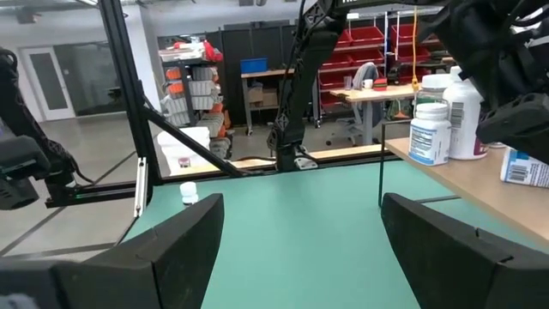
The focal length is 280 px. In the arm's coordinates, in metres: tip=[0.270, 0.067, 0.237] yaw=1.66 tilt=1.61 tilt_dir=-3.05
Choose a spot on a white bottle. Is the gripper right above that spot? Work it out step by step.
White bottle: pixel (430, 128)
Going straight down, the gripper lands: below the picture
Offset right in the picture ≈ 0.198 m
Offset up in the picture ≈ 0.279 m
Picture right, in the arm's axes = (cos(yaw), sin(yaw)) = (cos(1.66), sin(1.66)) = (-0.089, 0.996)
Picture up, in the arm's axes = (-sin(yaw), cos(yaw)) = (-0.996, -0.089)
Move = offset right × picture right + offset up × picture up = 0.198 × (-0.089, 0.996) + 0.279 × (-0.996, -0.089) = (-0.296, 0.172) m
New position = tip + move = (0.270, 0.067) + (-0.296, 0.172) = (-0.026, 0.239) m
Distance to move = √((-0.296)² + 0.172²) = 0.342 m
Lined up (within 0.02 m)? 0.342 ≥ 0.02, so no
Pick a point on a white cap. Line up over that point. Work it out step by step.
White cap: pixel (433, 81)
Going straight down, the gripper lands: below the picture
Offset right in the picture ≈ 0.242 m
Offset up in the picture ≈ 0.360 m
Picture right, in the arm's axes = (cos(yaw), sin(yaw)) = (cos(1.66), sin(1.66)) = (-0.089, 0.996)
Picture up, in the arm's axes = (-sin(yaw), cos(yaw)) = (-0.996, -0.089)
Move = offset right × picture right + offset up × picture up = 0.242 × (-0.089, 0.996) + 0.360 × (-0.996, -0.089) = (-0.380, 0.209) m
New position = tip + move = (0.270, 0.067) + (-0.380, 0.209) = (-0.110, 0.276) m
Distance to move = √((-0.380)² + 0.209²) = 0.434 m
Lined up before the move (within 0.02 m)? 0.434 ≥ 0.02, so no
